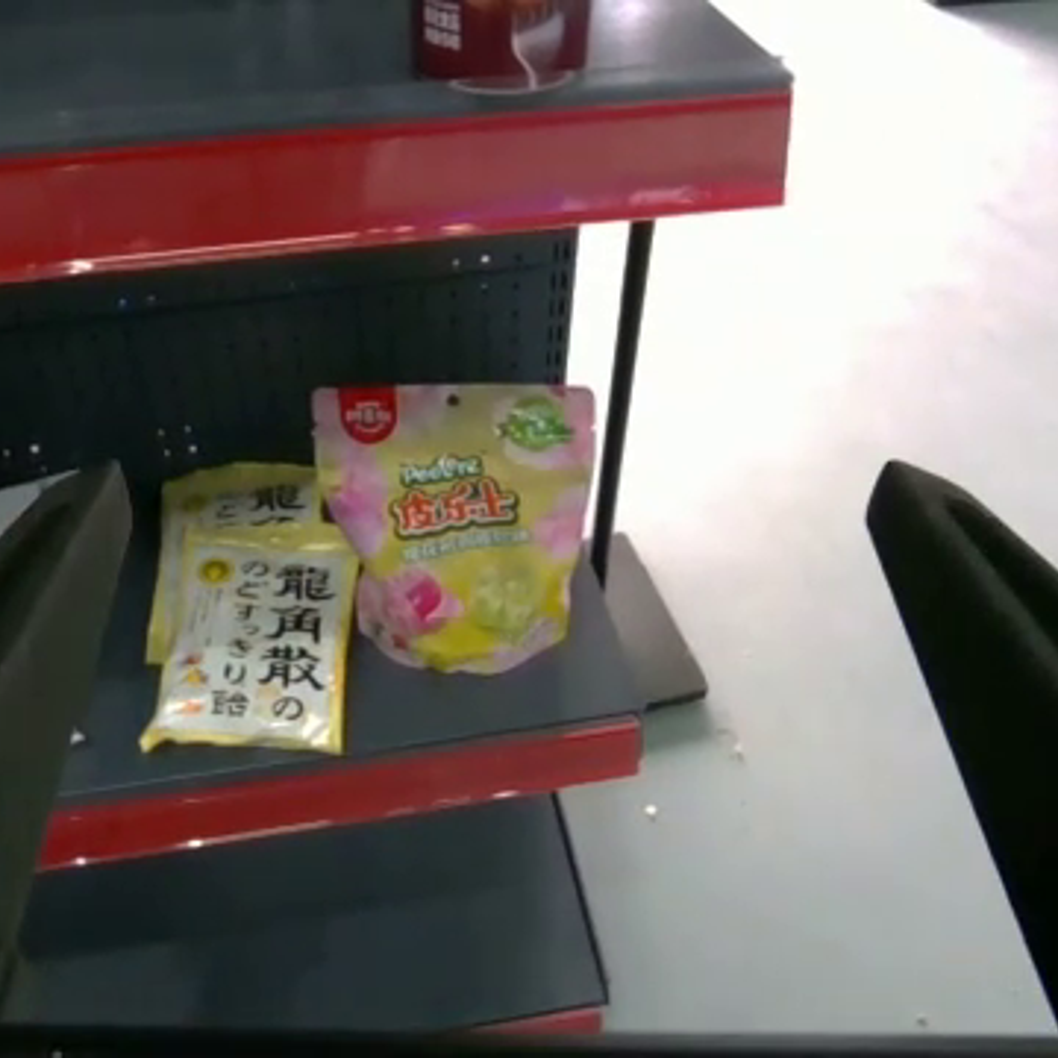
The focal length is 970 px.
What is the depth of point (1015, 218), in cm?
198.8
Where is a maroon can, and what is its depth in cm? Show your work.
Location: (498, 45)
Edge pixels: (415, 47), (586, 47)
Size in pixels = 586 - 415 = 171 px
Actual size ≈ 6.1 cm
Distance from the camera = focal length * actual size / size in pixels = 970 * 6.1 / 171 = 34.6 cm
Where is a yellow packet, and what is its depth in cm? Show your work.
Location: (268, 577)
Edge pixels: (177, 632), (344, 647)
Size in pixels = sqrt((344 - 177)^2 + (647 - 632)^2) = 168 px
Actual size ≈ 11.8 cm
Distance from the camera = focal length * actual size / size in pixels = 970 * 11.8 / 168 = 68.1 cm
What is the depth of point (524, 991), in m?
0.946
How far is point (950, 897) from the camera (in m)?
1.088
